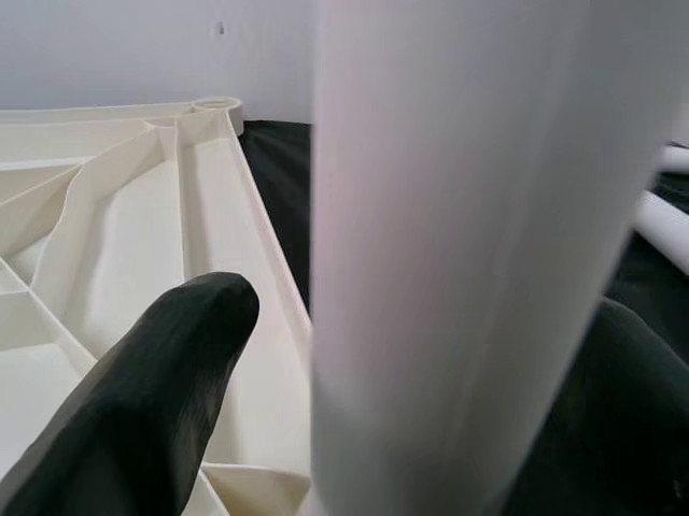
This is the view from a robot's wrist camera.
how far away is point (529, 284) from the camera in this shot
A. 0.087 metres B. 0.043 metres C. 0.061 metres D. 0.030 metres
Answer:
C
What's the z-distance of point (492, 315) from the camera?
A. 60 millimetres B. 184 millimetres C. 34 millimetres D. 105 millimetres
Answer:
A
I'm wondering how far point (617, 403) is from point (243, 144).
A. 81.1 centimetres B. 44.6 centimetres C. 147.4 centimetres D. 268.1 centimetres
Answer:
B
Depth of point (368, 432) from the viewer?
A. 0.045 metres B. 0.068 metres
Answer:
B
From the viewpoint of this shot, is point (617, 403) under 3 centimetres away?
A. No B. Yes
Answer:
A
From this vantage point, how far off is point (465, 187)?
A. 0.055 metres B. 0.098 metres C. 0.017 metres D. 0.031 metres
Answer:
A
